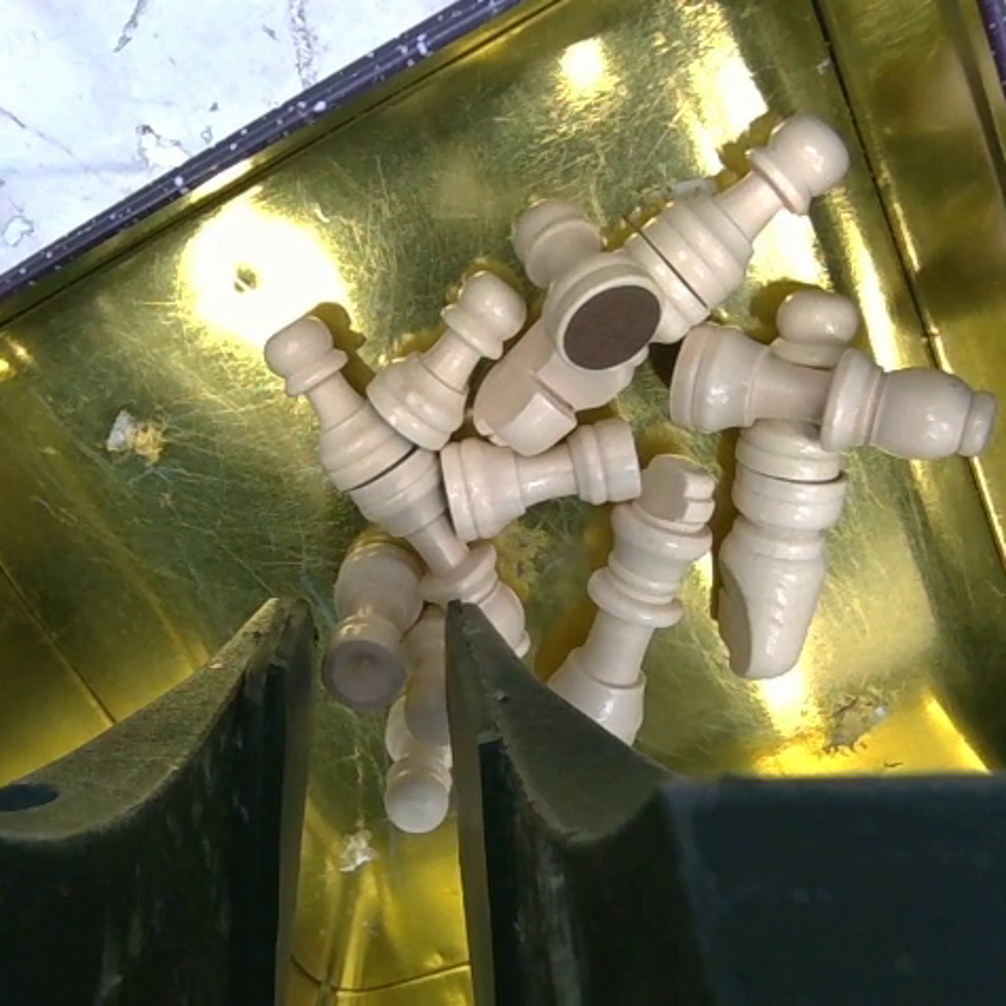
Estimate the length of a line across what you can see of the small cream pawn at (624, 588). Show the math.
Physical span: about 1.6 cm
Opposite edges: (592, 576), (680, 610)
Apparent span = sqrt((680 - 592)^2 + (610 - 576)^2) = 94 px
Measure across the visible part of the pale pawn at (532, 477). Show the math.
Physical span: about 3.1 cm
Opposite edges: (446, 495), (636, 457)
Apparent span = sqrt((636 - 446)^2 + (495 - 457)^2) = 194 px
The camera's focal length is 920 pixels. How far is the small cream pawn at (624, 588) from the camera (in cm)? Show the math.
Depth = focal length * physical span / apparent span = 920 * 1.6 / 94 = 15.7 cm
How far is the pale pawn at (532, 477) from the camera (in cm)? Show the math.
Depth = focal length * physical span / apparent span = 920 * 3.1 / 194 = 14.7 cm
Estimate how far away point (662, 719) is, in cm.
18.0
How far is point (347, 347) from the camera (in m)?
0.16
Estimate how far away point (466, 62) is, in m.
0.14
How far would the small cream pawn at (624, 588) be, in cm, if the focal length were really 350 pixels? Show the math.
Depth = focal length * physical span / apparent span = 350 * 1.6 / 94 = 6.0 cm
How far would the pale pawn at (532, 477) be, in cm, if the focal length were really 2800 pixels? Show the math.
Depth = focal length * physical span / apparent span = 2800 * 3.1 / 194 = 44.7 cm
